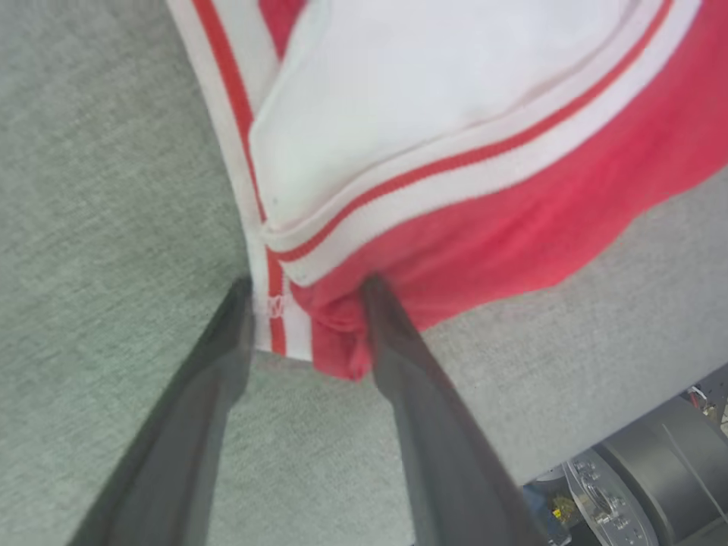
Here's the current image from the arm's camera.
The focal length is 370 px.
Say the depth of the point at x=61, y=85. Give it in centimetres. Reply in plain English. In this image, the depth of the point at x=61, y=85 is roughly 6.6 cm.
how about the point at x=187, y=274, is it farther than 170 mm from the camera No.
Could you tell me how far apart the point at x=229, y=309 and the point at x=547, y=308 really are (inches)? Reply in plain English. The estimated distance from the point at x=547, y=308 to the point at x=229, y=309 is 3.8 in.
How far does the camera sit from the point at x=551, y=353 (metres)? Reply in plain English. From the viewpoint of this photo, the point at x=551, y=353 is 0.133 m away.
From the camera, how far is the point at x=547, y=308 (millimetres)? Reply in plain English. Relative to the camera, the point at x=547, y=308 sits at a depth of 122 mm.
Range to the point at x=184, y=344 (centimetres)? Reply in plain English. The z-distance from the camera to the point at x=184, y=344 is 9.3 cm.
